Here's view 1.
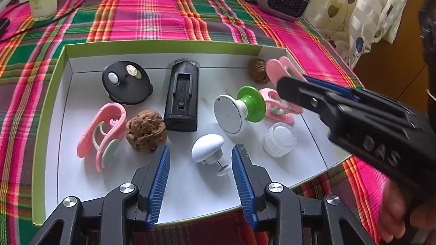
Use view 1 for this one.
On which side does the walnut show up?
Left
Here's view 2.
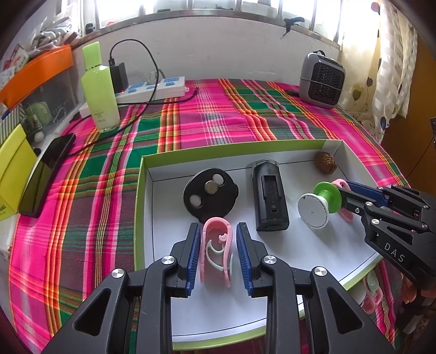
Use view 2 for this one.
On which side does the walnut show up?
Right
